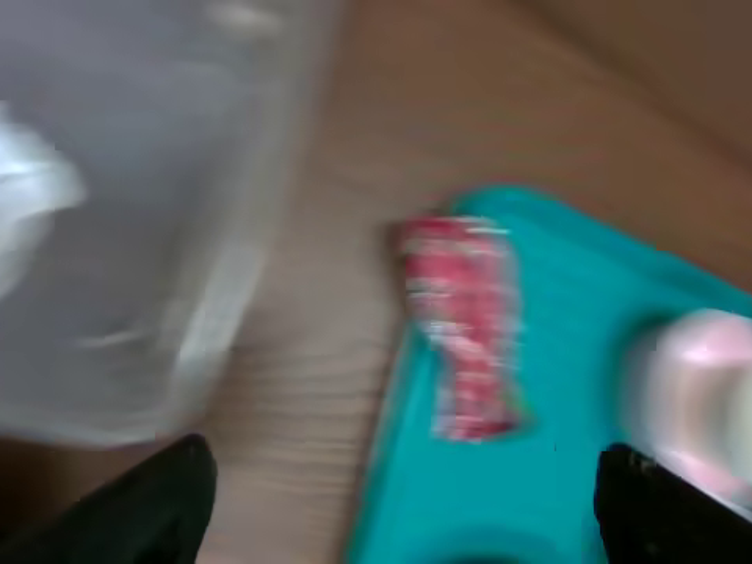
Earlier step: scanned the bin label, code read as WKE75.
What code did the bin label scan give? WKE75
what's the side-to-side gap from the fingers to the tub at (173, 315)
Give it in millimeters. 118 millimetres to the left.
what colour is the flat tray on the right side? teal
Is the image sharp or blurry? It's blurry throughout, with no fine detail visible.
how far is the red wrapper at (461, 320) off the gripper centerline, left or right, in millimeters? 31 millimetres to the right.
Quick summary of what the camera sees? A blurry view of a brown wood-look surface with a clear container on the left, and a tray on the right with a crinkled red and white item at its corner and a pale pink round object on it, plus dark gripper tips at the bottom.
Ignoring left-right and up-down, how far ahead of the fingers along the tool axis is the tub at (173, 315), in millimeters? 152 millimetres.
